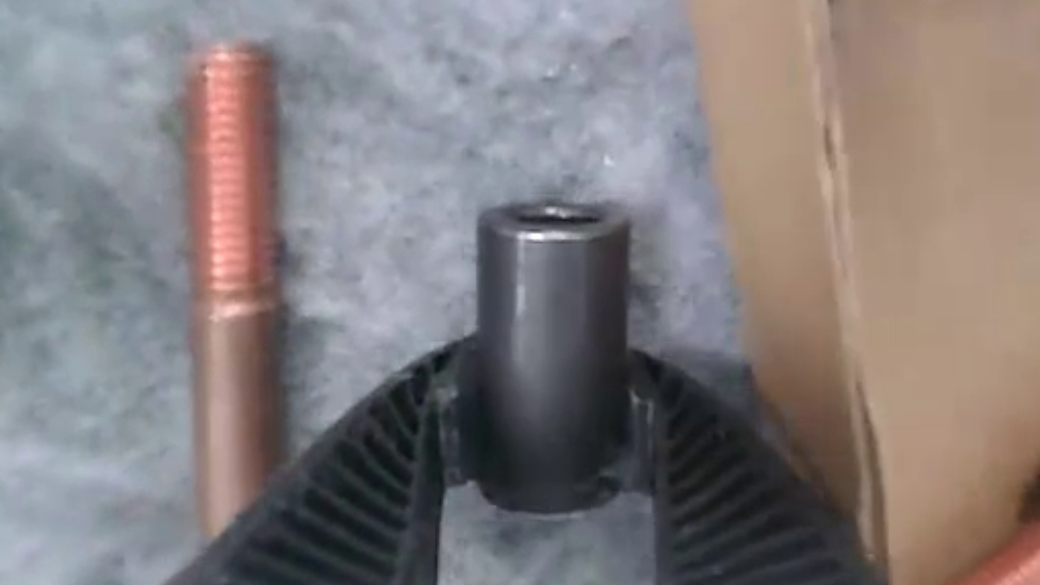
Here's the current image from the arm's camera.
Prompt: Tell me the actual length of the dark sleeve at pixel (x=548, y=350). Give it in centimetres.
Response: 4.0 cm.

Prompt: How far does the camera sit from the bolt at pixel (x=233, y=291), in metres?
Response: About 0.131 m.

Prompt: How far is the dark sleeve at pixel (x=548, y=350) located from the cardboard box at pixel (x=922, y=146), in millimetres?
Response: Looks like 74 mm.

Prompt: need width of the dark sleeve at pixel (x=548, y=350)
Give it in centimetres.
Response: 2.2 cm wide.

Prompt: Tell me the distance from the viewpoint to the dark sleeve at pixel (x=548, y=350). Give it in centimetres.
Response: Depth: 11.5 cm.

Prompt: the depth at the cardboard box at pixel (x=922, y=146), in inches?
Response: I'd estimate 5.9 in.

